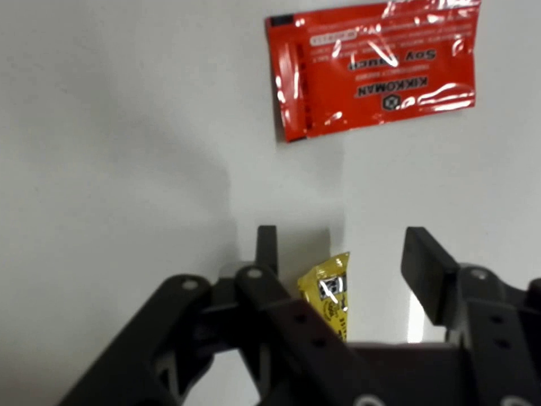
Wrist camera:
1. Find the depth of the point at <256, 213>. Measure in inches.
7.3 in
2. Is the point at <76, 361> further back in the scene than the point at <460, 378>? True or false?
True
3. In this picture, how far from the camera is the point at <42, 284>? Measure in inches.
7.0 in
